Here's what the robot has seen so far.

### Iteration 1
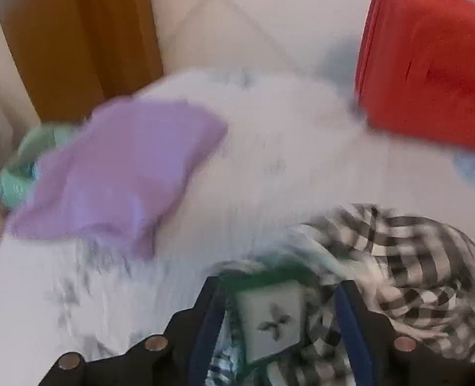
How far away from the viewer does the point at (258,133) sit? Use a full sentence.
The z-distance from the camera to the point at (258,133) is 438mm.
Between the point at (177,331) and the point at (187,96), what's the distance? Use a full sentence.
The distance from the point at (177,331) to the point at (187,96) is 492mm.
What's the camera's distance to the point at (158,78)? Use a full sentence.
The distance from the camera to the point at (158,78) is 680mm.
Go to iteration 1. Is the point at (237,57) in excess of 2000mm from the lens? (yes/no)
No
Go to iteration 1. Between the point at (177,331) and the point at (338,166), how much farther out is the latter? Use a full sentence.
Seen from the camera, the point at (338,166) lies further off than the point at (177,331) by about 307mm.

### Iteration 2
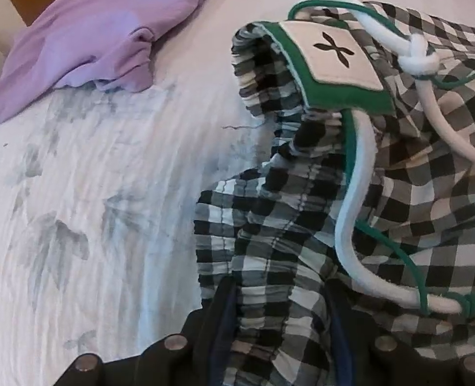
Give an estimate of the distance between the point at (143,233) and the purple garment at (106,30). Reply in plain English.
Straight-line distance, the point at (143,233) to the purple garment at (106,30): 171mm.
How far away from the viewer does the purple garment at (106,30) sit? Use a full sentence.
From where the picture was taken, the purple garment at (106,30) is about 203mm away.
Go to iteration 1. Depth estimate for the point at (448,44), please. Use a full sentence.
Along the camera's viewing axis, the point at (448,44) is 270mm out.

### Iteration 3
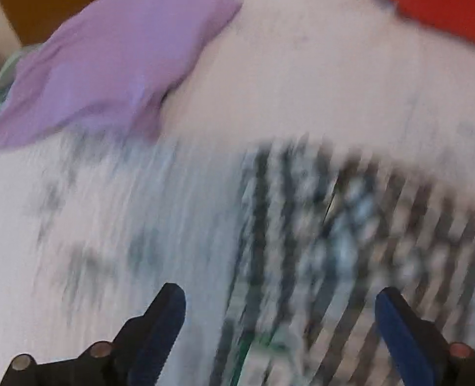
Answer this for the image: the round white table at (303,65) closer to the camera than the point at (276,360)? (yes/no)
No
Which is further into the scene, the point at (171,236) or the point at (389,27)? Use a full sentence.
Between the point at (171,236) and the point at (389,27), the more distant from the lens is the point at (389,27).
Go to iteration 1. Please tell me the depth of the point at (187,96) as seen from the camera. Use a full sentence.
Along the camera's viewing axis, the point at (187,96) is 518mm out.
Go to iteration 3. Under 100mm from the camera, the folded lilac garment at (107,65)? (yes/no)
No
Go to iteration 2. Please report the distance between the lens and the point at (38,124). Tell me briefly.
The camera is separated from the point at (38,124) by 218mm.
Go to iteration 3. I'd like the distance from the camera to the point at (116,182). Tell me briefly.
The point at (116,182) appears at a camera distance of 234mm.
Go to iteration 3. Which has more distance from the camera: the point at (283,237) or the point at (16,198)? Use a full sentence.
From the camera's viewpoint, the farther of the point at (16,198) and the point at (283,237) is the point at (16,198).
